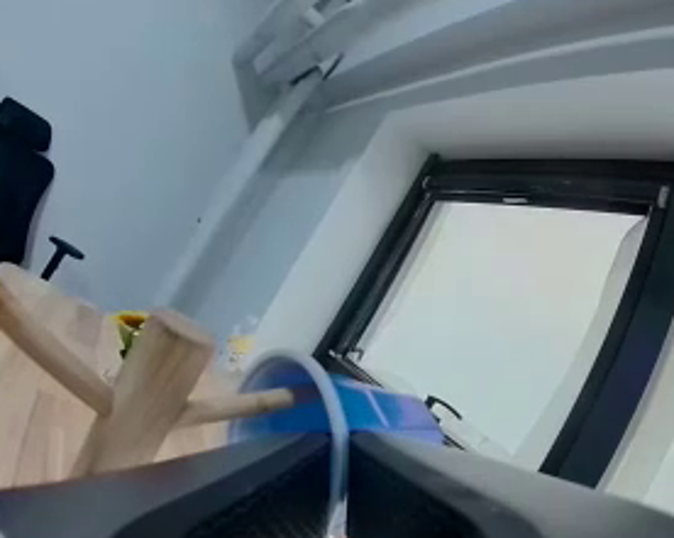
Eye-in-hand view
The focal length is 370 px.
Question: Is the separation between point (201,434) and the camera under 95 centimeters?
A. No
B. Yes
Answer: B

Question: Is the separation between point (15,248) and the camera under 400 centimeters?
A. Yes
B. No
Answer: A

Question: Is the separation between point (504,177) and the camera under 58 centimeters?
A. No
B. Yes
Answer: A

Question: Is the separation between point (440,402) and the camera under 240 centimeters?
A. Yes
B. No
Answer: A

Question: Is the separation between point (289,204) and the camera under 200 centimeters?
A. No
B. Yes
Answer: B

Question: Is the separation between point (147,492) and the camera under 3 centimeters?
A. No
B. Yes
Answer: A

